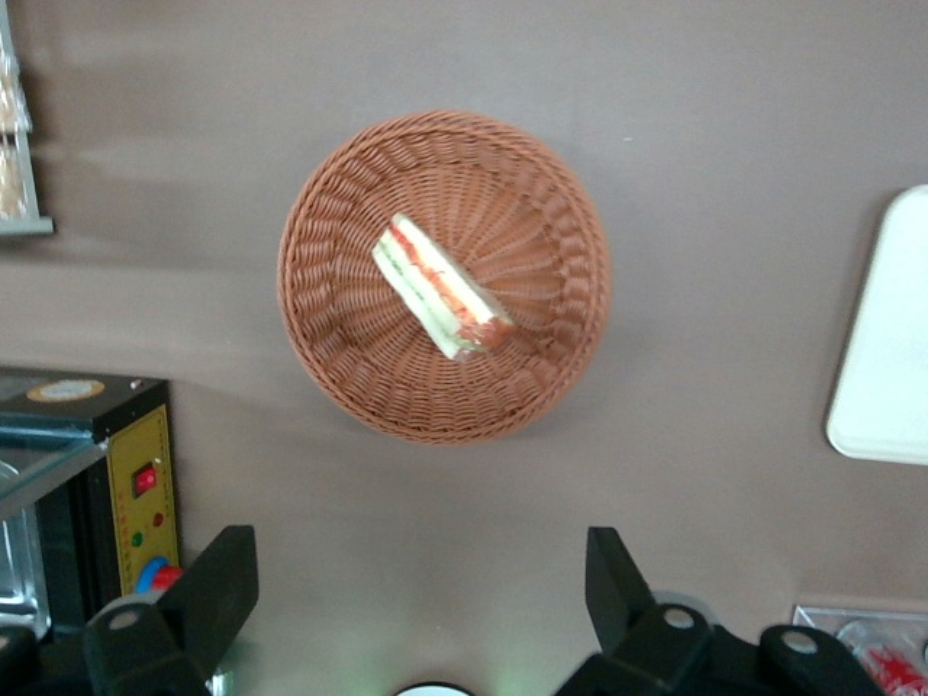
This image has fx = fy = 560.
Distance from the fingertips to the black appliance: 17.6 inches.
Distance from the fingertips to the round reddish-brown basket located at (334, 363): 15.5 inches.
Distance from the fingertips to the sandwich: 12.2 inches.
